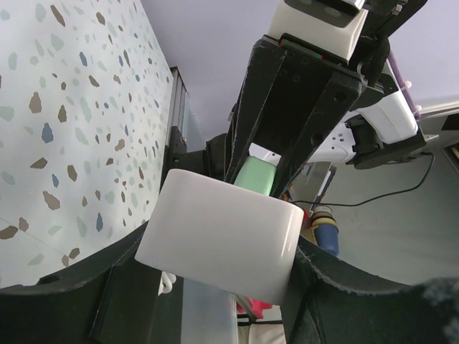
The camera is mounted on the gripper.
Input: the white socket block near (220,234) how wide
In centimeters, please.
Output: Close to 3.0 cm.
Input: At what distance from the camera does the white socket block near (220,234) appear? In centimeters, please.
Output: The camera is 8.4 cm from the white socket block near (220,234).
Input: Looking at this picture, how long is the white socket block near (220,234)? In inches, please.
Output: 1.8 in.
